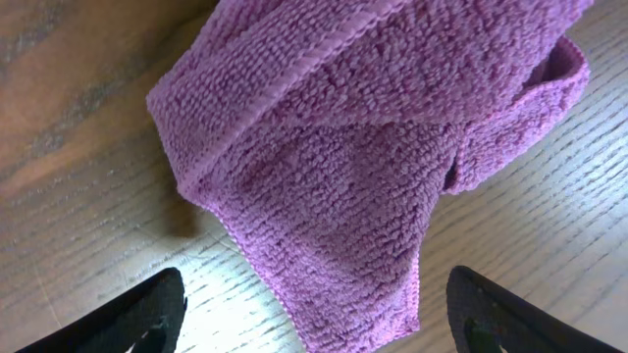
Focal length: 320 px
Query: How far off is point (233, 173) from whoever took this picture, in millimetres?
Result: 98 millimetres.
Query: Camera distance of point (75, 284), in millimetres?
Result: 109 millimetres.
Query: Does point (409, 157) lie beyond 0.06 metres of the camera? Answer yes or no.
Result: Yes.
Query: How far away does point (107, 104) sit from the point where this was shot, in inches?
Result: 3.9 inches.
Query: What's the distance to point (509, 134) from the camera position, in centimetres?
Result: 9.8 centimetres.
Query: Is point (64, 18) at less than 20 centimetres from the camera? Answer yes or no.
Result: Yes.
